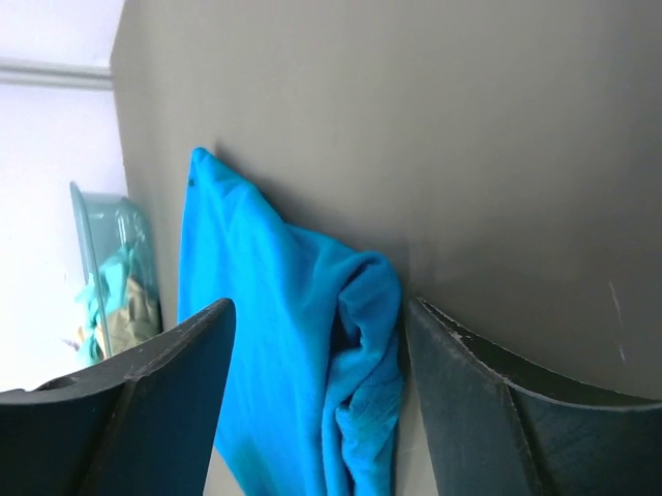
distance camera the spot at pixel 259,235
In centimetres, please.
19.7 centimetres
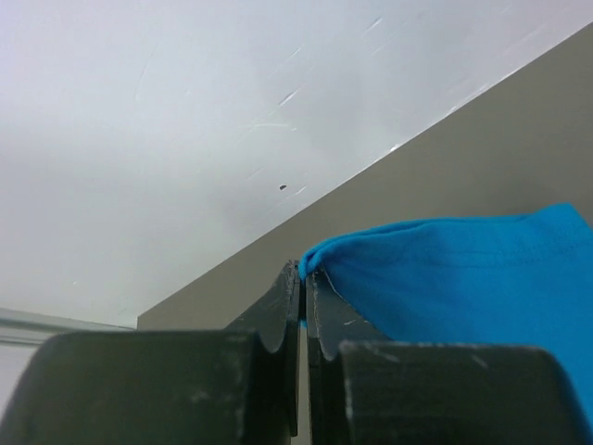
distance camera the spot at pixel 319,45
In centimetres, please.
21.5 centimetres
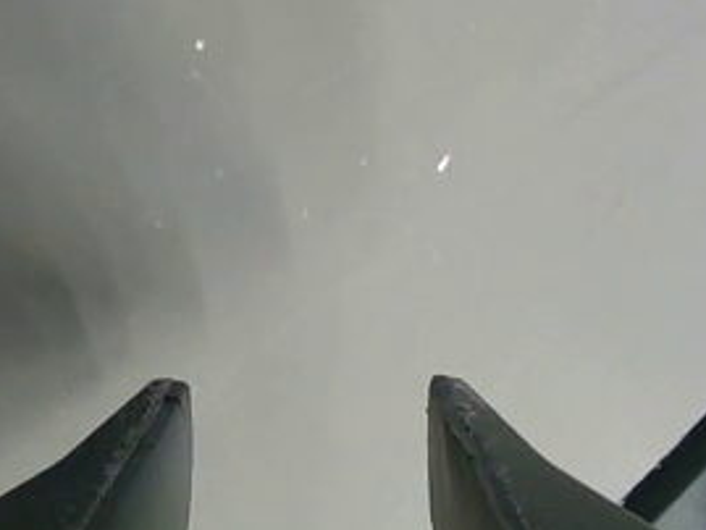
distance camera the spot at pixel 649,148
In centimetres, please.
25.1 centimetres
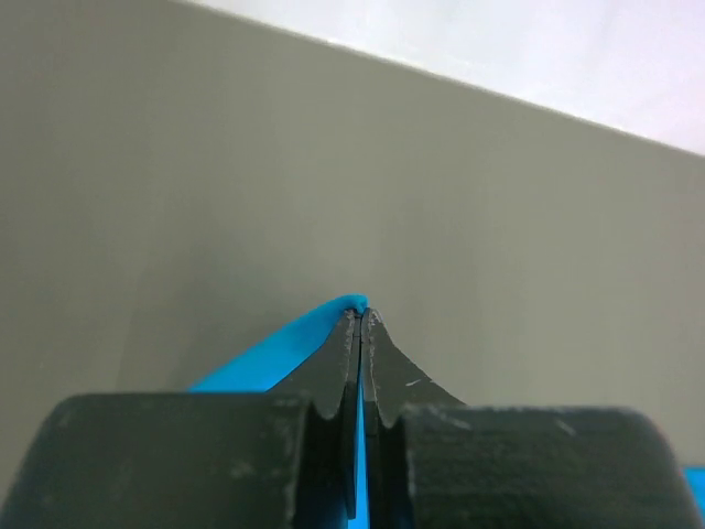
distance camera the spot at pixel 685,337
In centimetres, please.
38.7 centimetres
